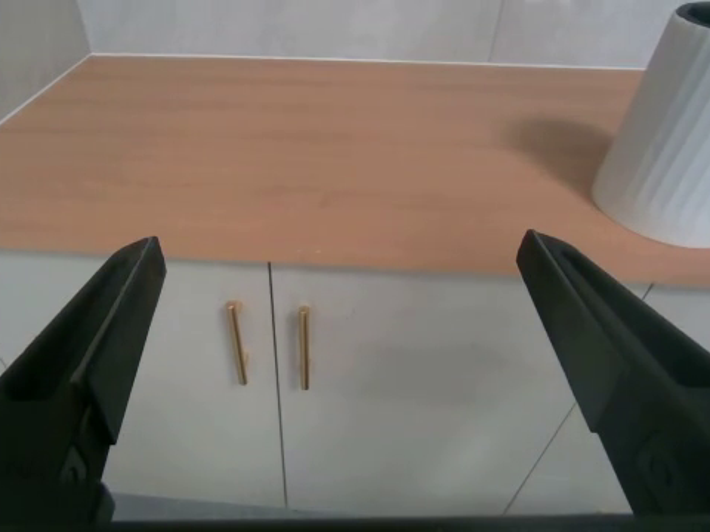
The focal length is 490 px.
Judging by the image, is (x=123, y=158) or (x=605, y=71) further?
(x=605, y=71)

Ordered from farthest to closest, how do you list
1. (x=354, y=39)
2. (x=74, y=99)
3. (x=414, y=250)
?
(x=354, y=39) > (x=74, y=99) > (x=414, y=250)

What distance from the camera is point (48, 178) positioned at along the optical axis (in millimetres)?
575

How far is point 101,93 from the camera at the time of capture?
2.618 feet

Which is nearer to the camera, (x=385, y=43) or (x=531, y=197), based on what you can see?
(x=531, y=197)

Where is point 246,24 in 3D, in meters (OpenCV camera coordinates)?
(-0.212, -0.472, 0.919)

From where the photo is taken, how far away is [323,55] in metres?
0.963

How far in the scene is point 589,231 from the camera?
0.554 metres

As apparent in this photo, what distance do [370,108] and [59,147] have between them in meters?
0.480

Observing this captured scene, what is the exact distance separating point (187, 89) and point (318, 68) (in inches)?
10.25

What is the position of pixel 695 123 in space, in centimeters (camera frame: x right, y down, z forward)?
(31.5, -13.3, 47.3)

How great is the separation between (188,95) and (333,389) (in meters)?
0.554

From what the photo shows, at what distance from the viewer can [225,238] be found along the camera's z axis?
50.2cm

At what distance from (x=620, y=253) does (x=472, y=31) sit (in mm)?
600

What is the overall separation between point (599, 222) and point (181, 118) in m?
0.601

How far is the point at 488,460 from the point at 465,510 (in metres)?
0.193

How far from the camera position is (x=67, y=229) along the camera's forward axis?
49.6 cm

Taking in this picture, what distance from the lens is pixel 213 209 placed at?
541 mm

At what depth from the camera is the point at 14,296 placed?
0.555m

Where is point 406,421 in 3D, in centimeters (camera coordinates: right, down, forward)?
(7.6, 23.5, 73.1)

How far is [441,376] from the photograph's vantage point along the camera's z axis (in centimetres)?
64.6

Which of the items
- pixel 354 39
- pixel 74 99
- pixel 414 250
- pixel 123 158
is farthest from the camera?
pixel 354 39

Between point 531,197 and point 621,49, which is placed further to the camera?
point 621,49
